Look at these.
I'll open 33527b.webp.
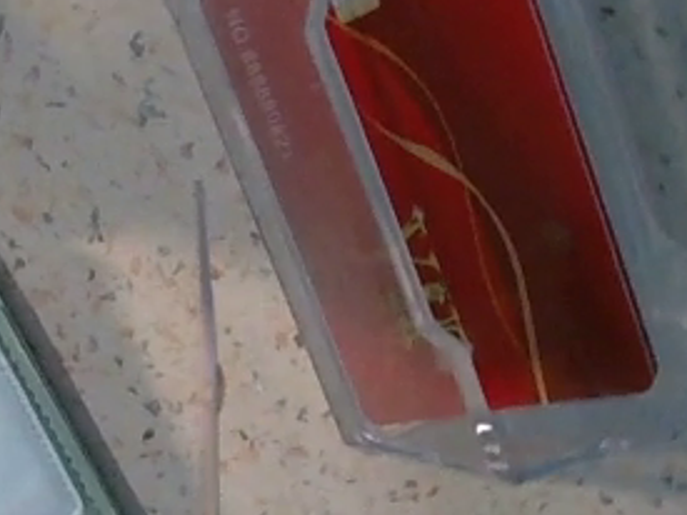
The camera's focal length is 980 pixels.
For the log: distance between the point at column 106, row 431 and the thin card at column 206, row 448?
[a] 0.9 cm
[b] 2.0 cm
[b] 2.0 cm
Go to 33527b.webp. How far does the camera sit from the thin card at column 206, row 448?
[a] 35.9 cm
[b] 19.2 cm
[b] 19.2 cm
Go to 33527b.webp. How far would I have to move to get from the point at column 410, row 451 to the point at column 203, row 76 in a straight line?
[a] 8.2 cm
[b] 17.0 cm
[a] 8.2 cm
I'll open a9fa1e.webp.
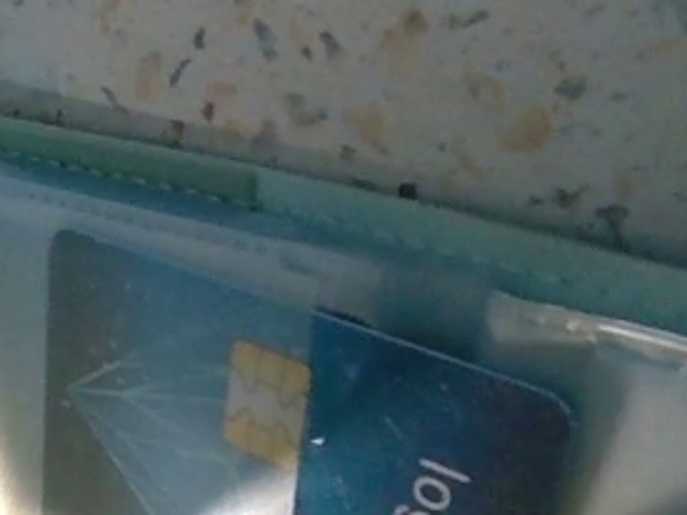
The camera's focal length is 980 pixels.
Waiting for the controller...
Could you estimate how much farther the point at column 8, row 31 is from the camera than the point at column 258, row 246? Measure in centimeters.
2.1 cm.
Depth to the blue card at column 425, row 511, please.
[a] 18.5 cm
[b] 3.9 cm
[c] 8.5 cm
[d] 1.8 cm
[c] 8.5 cm
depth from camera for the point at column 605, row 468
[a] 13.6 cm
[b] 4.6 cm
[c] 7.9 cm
[c] 7.9 cm
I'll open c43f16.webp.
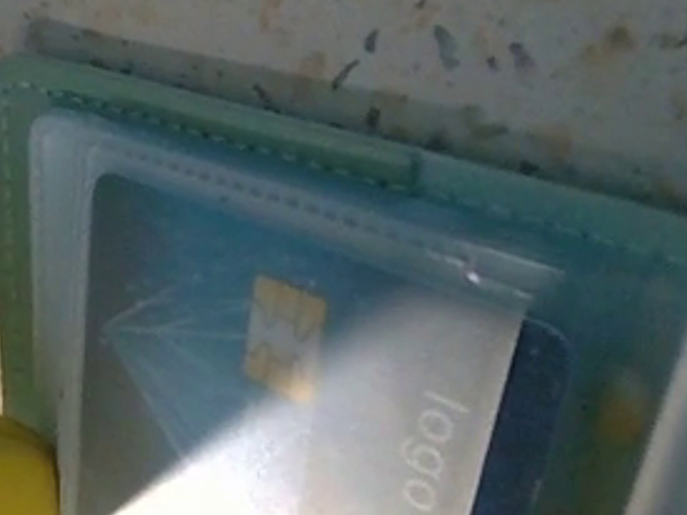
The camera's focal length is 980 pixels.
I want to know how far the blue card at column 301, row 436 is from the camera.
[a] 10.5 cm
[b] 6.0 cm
[a] 10.5 cm
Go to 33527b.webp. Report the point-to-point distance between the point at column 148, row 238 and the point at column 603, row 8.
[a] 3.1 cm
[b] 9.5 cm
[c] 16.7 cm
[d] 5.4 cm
[b] 9.5 cm
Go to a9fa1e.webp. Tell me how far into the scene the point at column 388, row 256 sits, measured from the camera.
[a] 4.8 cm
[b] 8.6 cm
[b] 8.6 cm
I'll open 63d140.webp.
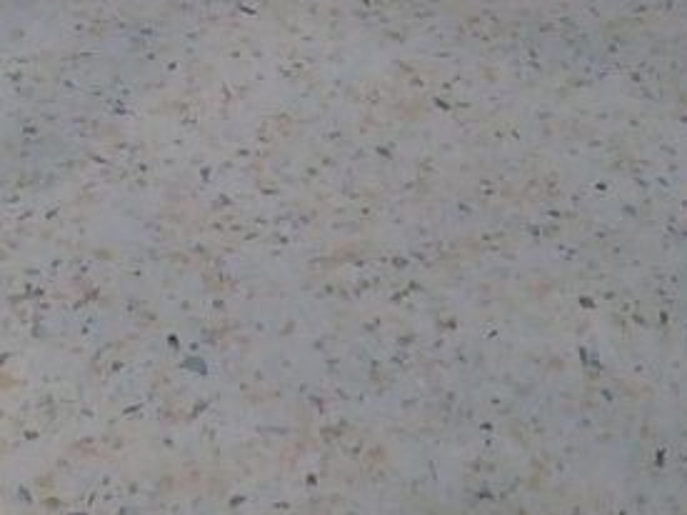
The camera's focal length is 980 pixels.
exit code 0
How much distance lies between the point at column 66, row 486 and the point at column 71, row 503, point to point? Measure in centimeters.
0.4 cm.
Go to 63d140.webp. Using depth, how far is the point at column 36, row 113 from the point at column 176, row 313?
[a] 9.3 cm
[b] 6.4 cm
[b] 6.4 cm
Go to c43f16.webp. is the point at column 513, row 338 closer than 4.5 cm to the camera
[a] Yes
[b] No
[b] No
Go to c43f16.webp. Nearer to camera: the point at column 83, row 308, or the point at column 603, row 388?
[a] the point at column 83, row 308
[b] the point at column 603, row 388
[b] the point at column 603, row 388
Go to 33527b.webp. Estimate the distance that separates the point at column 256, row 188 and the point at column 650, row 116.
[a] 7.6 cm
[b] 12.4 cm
[a] 7.6 cm
